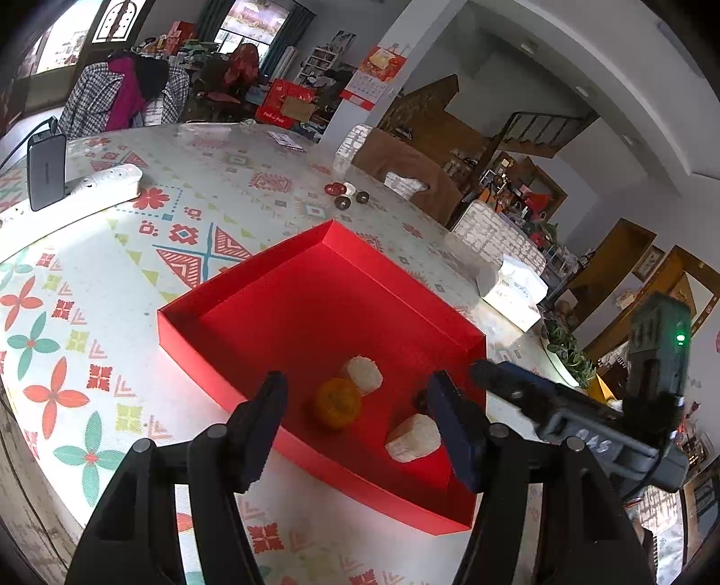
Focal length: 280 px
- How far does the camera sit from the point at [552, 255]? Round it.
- 11 feet.
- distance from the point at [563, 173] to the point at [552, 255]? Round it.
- 5 feet.
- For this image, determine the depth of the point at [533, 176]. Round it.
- 12 feet.
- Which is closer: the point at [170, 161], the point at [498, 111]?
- The point at [170, 161].
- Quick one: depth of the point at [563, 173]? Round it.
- 11 feet.
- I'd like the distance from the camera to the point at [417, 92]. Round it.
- 10 feet.
